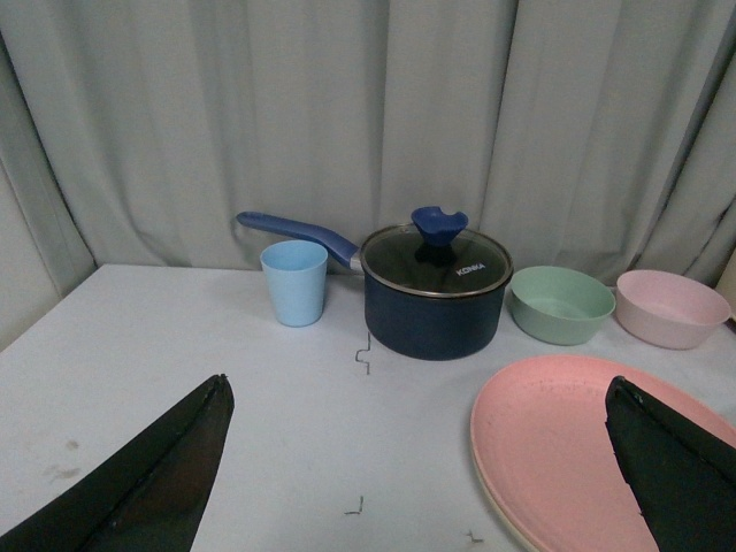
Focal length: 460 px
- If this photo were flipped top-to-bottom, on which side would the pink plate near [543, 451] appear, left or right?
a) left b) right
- b)
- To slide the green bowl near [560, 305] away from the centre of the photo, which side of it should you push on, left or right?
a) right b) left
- b)
